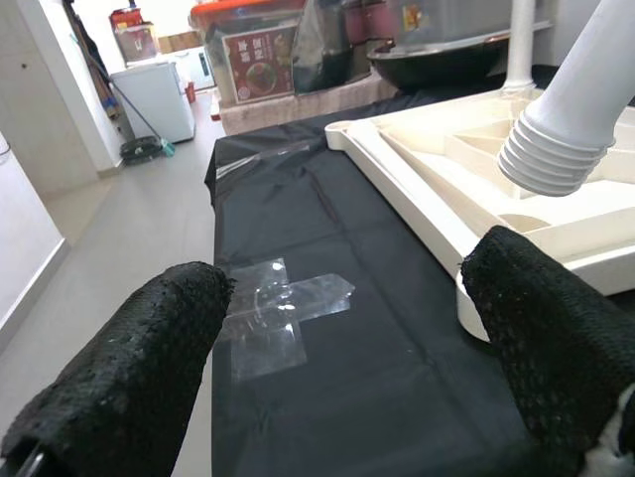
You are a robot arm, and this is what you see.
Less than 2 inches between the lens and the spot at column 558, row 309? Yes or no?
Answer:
No
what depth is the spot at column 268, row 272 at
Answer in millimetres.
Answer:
Roughly 408 millimetres from the viewpoint.
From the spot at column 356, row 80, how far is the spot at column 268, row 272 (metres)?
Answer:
Somewhere around 1.008 metres.
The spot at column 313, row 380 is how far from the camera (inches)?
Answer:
11.1 inches from the camera.
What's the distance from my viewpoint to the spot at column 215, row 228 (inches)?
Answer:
It's roughly 20.9 inches from the lens.
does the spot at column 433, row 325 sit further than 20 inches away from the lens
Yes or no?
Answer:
No
